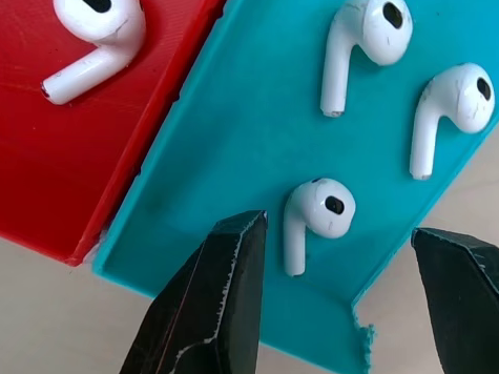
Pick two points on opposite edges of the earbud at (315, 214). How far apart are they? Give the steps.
Real span ≈ 2.5 cm
Edges: (283, 245), (345, 187)
Apparent span = √((345 - 283)² + (245 - 187)²) = 85 px
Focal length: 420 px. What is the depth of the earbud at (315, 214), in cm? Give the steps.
Depth = focal length × real span / apparent span = 420 × 2.5 / 85 = 12.4 cm
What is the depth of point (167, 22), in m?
0.10
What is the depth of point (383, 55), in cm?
9.9
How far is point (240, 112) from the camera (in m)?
0.11
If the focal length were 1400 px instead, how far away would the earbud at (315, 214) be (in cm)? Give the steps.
Depth = focal length × real span / apparent span = 1400 × 2.5 / 85 = 41.2 cm
